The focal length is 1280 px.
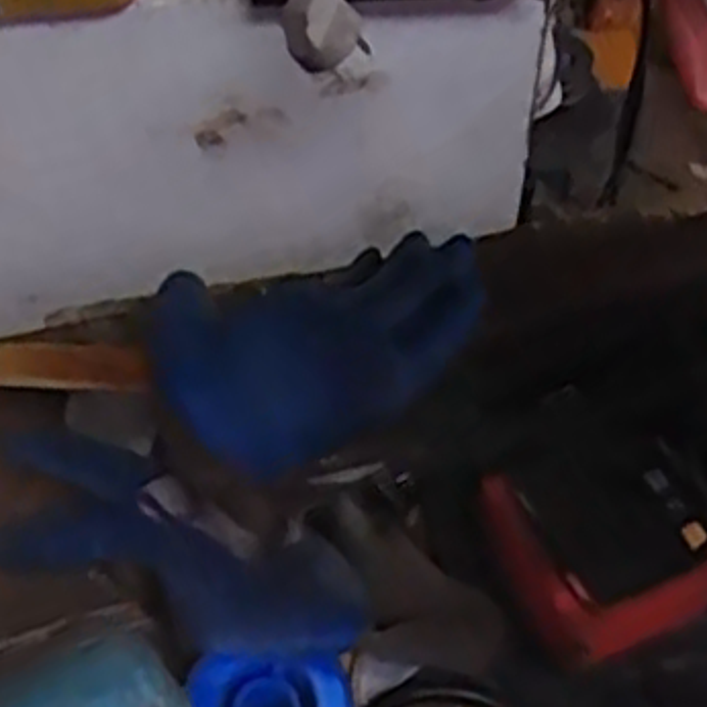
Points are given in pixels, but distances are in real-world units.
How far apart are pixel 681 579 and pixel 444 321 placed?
0.160 meters

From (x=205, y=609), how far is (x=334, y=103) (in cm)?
30.3

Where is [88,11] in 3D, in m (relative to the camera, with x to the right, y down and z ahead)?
(-0.128, -0.166, 0.622)

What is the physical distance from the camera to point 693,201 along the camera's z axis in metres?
1.832

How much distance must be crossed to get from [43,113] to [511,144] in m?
0.257

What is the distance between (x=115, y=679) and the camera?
295 mm

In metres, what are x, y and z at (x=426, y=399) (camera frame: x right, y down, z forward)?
(0.032, 0.020, 0.567)

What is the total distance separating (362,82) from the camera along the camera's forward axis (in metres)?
0.676

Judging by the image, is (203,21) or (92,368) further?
(203,21)

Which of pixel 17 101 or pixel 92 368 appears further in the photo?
pixel 17 101

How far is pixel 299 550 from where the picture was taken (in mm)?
524

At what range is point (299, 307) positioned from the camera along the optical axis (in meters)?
0.608

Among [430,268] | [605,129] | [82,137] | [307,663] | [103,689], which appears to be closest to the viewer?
[103,689]

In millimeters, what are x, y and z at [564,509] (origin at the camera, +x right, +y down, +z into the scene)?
(88, 65, 528)

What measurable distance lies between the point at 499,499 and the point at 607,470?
0.048 m

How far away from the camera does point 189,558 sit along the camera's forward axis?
0.516 metres

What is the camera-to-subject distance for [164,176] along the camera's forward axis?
71.0cm

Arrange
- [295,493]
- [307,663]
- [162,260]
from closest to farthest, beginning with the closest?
[307,663] < [295,493] < [162,260]

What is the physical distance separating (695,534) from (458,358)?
0.136 meters

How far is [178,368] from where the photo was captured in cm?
57.7

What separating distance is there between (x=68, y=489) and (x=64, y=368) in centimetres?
5.4

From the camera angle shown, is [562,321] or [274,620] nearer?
[274,620]

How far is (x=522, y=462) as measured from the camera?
0.539 metres
